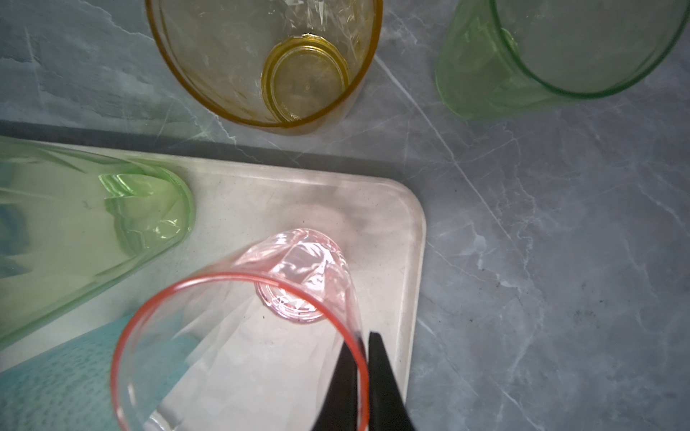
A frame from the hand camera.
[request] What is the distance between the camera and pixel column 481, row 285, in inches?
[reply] 7.9
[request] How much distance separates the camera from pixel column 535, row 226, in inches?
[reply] 7.7
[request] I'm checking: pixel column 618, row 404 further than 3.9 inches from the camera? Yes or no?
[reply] yes
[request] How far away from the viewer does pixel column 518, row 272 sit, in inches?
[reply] 7.9
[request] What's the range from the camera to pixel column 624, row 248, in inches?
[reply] 8.0
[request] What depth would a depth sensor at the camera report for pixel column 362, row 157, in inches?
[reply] 7.2
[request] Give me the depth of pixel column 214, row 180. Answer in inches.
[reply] 6.9
